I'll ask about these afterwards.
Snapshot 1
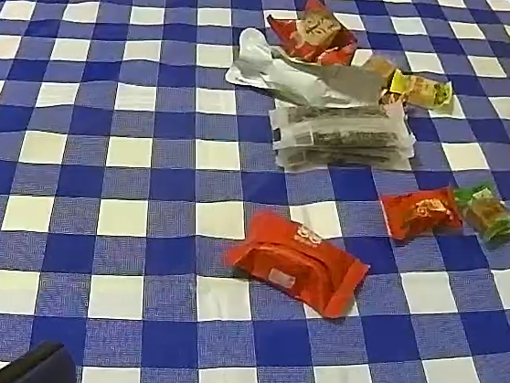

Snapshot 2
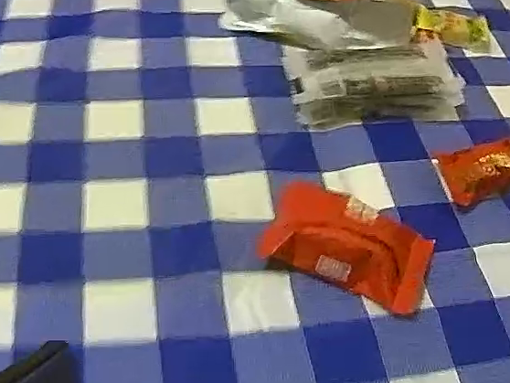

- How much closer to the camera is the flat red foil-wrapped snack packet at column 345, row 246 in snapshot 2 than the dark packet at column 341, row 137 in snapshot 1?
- 14.9 centimeters
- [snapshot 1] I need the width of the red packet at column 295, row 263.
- 3.3 centimeters
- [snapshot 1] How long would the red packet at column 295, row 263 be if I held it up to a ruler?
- 6.4 centimeters
